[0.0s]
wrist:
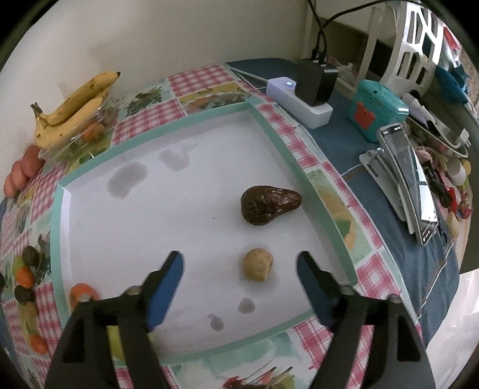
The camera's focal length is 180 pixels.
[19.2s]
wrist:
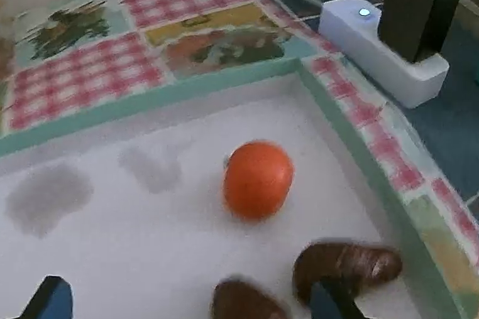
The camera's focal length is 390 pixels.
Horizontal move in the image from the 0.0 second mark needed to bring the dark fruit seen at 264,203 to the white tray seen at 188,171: left.
